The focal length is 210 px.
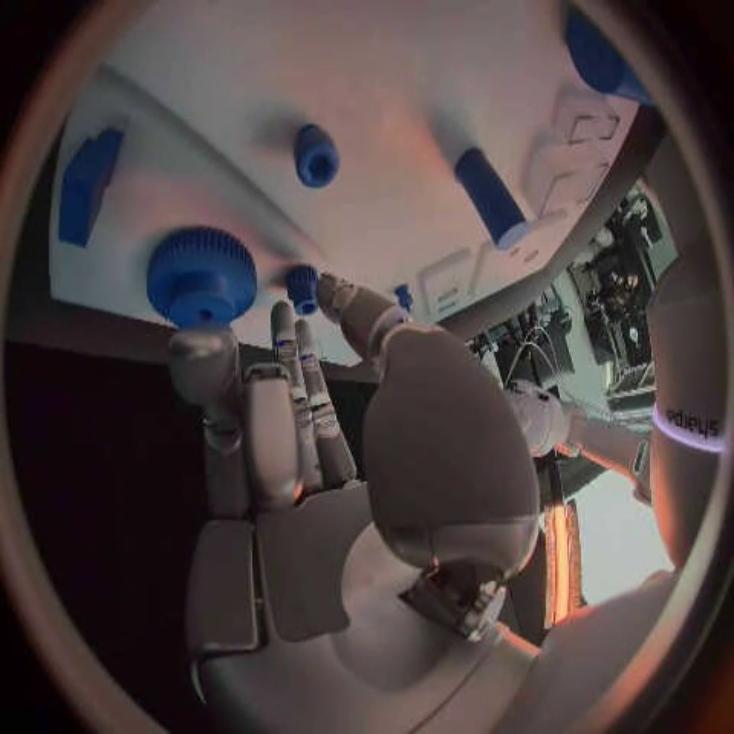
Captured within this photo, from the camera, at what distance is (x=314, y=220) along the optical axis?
0.090m

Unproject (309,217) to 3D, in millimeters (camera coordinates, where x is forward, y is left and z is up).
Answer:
(88, 24, 57)

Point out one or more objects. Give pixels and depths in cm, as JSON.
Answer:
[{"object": "small blue peg", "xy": [305, 285], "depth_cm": 11.9}, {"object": "round blue knob", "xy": [202, 276], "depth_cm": 8.1}]

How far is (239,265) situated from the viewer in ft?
0.307

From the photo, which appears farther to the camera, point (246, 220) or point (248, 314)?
point (248, 314)

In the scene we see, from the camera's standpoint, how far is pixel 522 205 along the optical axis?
4.71 inches

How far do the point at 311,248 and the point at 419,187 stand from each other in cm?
6.4

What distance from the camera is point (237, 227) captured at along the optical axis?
7.7cm

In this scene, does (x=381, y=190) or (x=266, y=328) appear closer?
(x=381, y=190)

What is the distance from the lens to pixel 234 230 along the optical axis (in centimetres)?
7.8

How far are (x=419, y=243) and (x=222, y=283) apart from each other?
0.414ft

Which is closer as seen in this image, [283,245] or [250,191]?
[250,191]

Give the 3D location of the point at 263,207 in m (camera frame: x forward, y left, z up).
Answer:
(0.074, 0.042, 0.055)

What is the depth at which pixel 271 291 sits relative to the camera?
0.425 feet

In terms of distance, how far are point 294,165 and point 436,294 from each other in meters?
0.201

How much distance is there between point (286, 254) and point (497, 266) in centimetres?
22.9

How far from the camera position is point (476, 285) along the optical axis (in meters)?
0.231

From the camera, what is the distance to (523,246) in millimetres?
173
